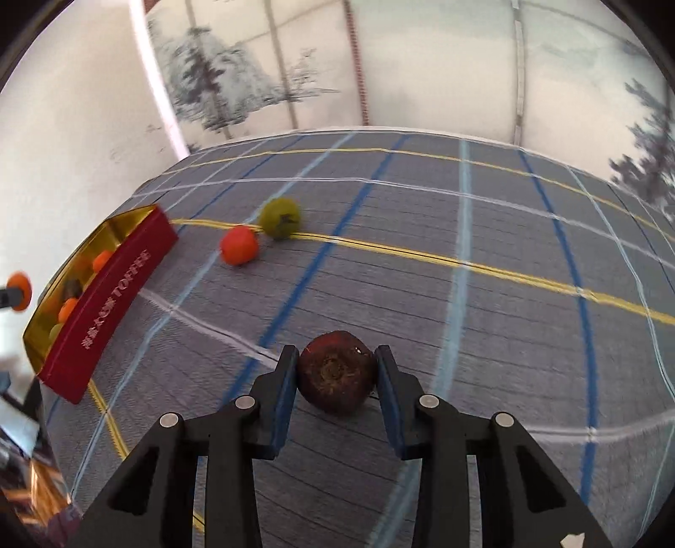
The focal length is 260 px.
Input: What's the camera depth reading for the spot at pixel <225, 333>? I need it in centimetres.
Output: 16.6cm.
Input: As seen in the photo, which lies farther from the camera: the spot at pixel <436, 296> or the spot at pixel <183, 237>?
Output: The spot at pixel <183, 237>.
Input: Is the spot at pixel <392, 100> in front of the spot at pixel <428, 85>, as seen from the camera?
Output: No.
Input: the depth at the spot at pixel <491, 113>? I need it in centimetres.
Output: 53.8cm.
